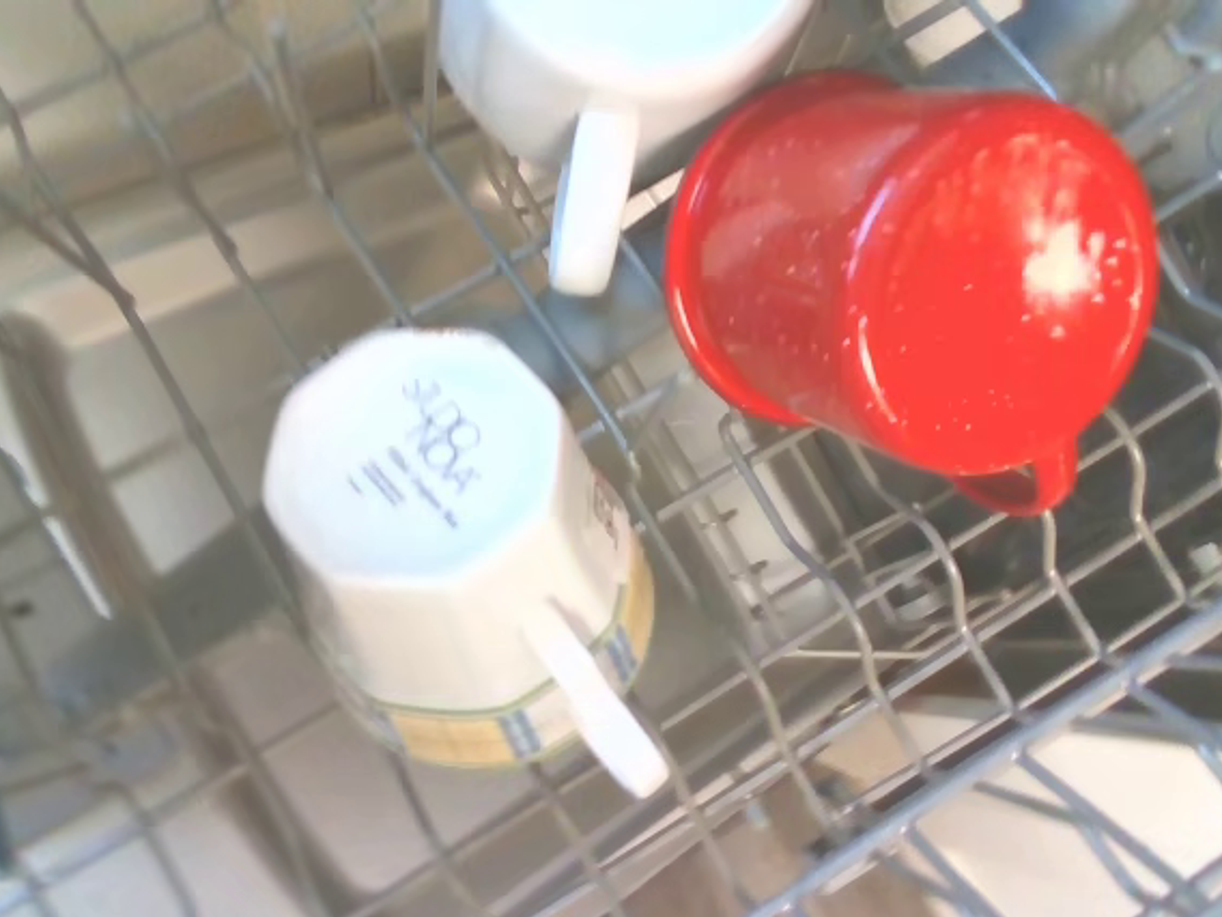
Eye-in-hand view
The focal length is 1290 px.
Operator: What is the real-world size of the red mug at its longest?
A) 24.9 cm
B) 2.5 cm
C) 5.3 cm
D) 11.5 cm
Robot: D
Operator: need width of the red mug
A) 3.8 cm
B) 7.4 cm
C) 1.0 cm
D) 1.9 cm
Robot: B
Operator: What's the distance to the red mug from the camera position?
A) 26.2 cm
B) 13.3 cm
Robot: A
